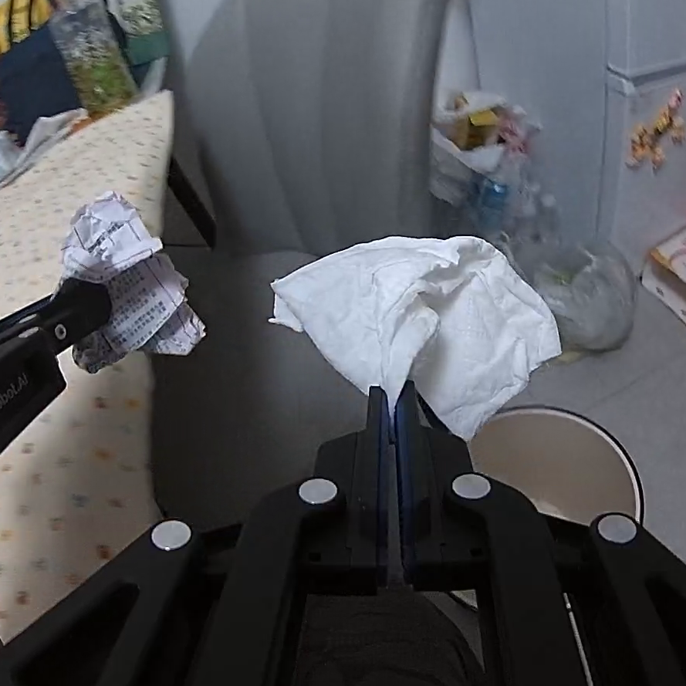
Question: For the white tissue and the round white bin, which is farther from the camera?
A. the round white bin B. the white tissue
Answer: A

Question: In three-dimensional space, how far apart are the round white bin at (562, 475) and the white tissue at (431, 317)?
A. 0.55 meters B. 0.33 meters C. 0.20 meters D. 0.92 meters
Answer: A

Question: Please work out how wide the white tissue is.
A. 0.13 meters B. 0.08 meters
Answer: B

